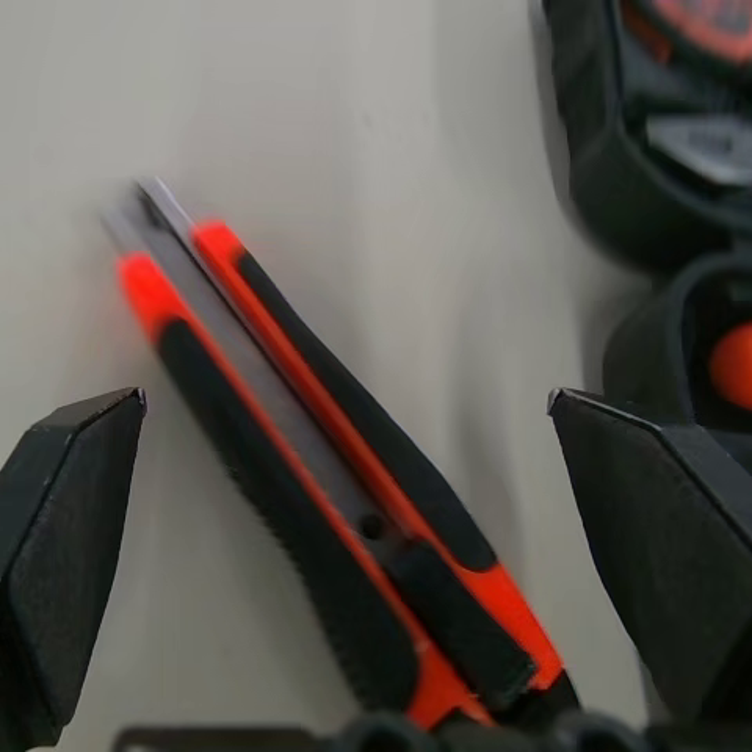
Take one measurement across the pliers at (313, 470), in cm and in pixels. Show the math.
Physical size ≈ 3.3 cm
Edge pixels: (255, 506), (394, 422)
Size in pixels = √((394 − 255)² + (506 − 422)²) = 162 px
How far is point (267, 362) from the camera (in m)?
0.14
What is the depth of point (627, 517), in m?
0.08
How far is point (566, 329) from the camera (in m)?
0.17
